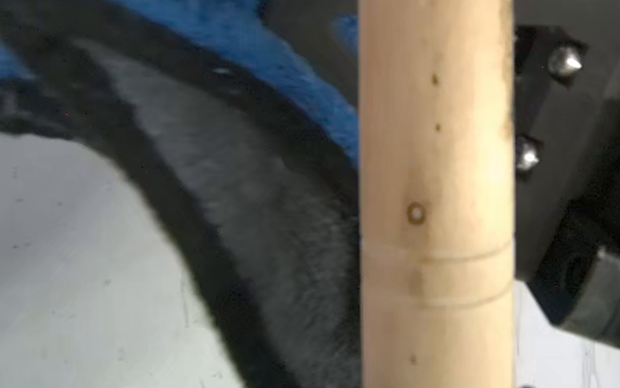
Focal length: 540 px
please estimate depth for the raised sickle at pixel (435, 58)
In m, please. ~0.067 meters
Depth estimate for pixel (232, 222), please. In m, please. ~0.105 meters
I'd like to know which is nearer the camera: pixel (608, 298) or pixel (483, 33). pixel (483, 33)
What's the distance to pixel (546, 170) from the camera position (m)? ~0.107 meters
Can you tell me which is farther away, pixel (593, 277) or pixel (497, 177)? pixel (593, 277)
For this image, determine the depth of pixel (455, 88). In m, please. ~0.068 meters
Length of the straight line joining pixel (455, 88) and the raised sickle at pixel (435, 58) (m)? ~0.005 meters
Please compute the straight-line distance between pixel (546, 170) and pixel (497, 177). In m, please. ~0.044 meters
